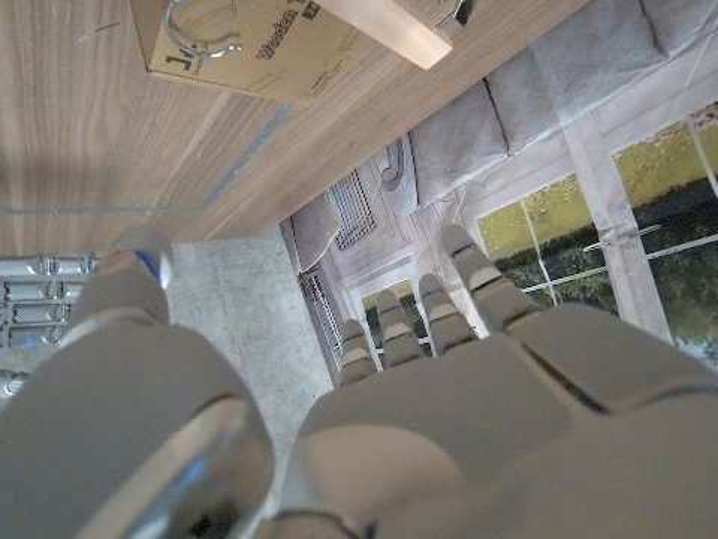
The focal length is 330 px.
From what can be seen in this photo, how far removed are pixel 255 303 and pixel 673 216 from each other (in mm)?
883

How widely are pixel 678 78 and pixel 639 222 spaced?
14.4 cm

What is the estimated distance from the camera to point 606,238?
0.427 metres

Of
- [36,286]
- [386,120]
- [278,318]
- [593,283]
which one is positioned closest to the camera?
[36,286]

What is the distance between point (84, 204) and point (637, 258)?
0.783 metres

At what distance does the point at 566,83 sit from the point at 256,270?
32.17 inches

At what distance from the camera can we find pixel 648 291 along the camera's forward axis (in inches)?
15.32

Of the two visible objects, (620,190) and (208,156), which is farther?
(208,156)

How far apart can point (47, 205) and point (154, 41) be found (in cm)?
43.7

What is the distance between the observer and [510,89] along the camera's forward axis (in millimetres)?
500

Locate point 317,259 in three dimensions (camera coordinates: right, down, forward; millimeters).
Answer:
(-108, -23, 875)

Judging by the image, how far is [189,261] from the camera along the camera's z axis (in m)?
0.859

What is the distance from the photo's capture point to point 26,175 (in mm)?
425

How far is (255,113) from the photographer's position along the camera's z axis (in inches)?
17.26

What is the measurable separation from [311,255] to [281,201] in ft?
0.532

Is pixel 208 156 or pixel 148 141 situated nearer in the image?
pixel 148 141

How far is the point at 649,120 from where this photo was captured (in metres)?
0.388

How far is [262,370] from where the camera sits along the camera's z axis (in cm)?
91.9

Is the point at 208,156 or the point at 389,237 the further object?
the point at 389,237

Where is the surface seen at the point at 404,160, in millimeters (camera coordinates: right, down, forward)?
(90, -195, 658)

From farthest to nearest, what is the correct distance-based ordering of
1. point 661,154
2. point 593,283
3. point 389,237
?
point 389,237, point 593,283, point 661,154

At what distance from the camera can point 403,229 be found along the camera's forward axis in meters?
0.688

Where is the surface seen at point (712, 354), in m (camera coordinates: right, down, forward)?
(0.369, 0.081, 0.341)
